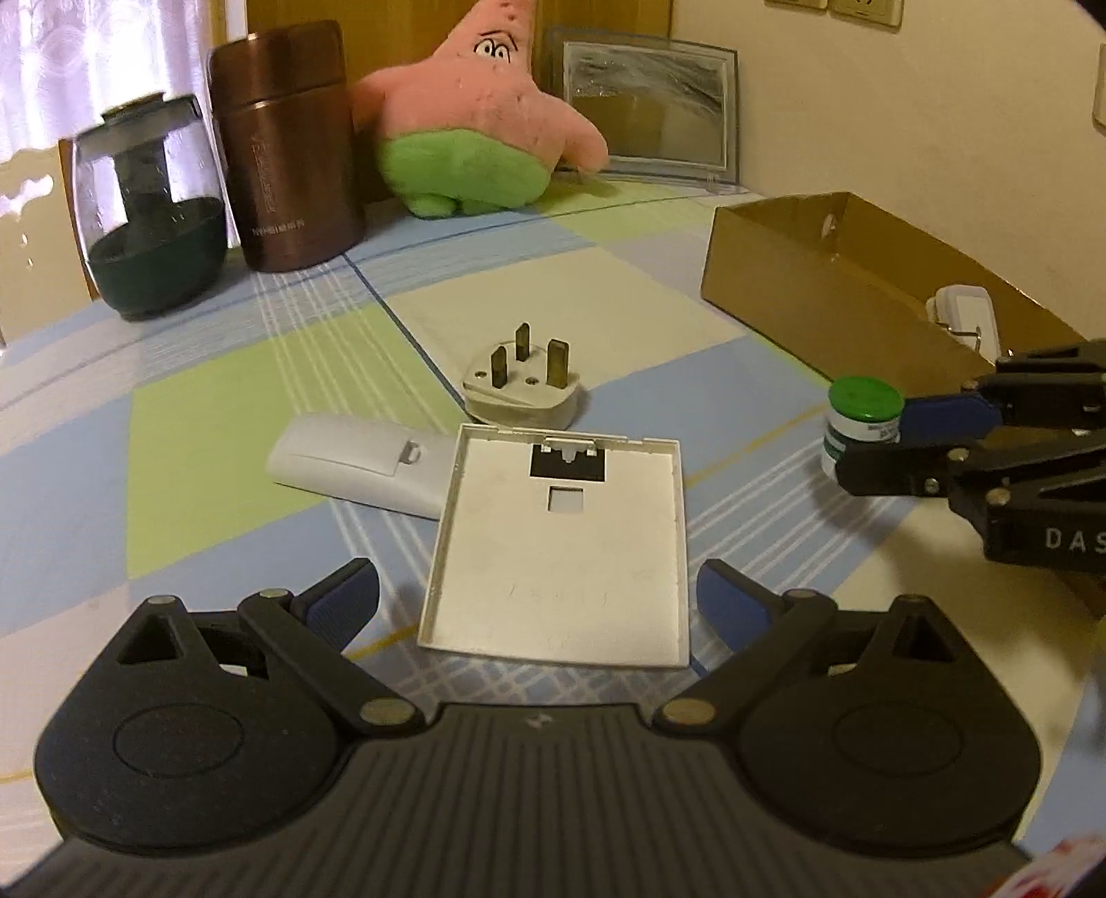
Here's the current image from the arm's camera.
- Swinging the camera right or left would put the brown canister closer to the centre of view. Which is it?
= left
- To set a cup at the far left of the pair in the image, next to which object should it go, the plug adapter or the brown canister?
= the brown canister
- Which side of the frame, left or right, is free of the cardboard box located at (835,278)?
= left
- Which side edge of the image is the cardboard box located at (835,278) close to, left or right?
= right
